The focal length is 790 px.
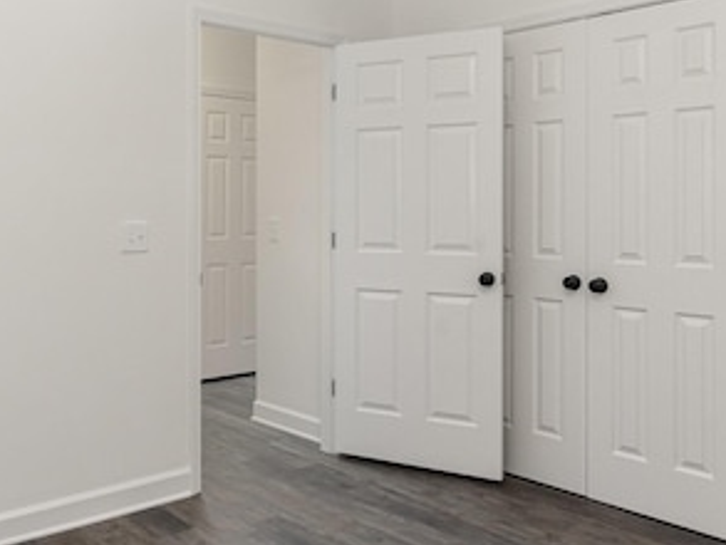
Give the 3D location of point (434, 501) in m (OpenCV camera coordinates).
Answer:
(0.29, 0.98, 3.46)

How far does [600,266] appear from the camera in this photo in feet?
11.4

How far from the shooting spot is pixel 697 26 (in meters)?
3.17

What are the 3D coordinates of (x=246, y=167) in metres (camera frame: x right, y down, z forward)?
(-0.91, -0.81, 5.97)

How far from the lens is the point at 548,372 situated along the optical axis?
369 cm

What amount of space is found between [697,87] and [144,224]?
2.22 meters

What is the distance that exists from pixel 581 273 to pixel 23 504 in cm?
248

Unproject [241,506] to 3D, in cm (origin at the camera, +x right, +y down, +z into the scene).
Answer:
(-52, 99, 330)

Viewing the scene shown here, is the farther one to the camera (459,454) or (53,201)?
(459,454)

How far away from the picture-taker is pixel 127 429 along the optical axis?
10.5 feet

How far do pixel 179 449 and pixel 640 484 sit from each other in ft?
6.29

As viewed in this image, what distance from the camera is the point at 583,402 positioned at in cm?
357

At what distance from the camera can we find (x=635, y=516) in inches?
134

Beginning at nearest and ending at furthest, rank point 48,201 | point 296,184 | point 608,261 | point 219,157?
1. point 48,201
2. point 608,261
3. point 296,184
4. point 219,157

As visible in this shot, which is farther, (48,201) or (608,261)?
(608,261)

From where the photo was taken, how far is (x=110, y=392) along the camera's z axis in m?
3.13

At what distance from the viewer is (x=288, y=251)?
4.36 m

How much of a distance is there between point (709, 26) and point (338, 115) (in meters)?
1.64

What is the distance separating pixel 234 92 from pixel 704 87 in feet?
11.7

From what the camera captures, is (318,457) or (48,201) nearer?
(48,201)

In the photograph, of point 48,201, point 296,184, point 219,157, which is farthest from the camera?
point 219,157

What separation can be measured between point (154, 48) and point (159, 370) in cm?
135

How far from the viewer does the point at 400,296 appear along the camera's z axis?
12.6 feet
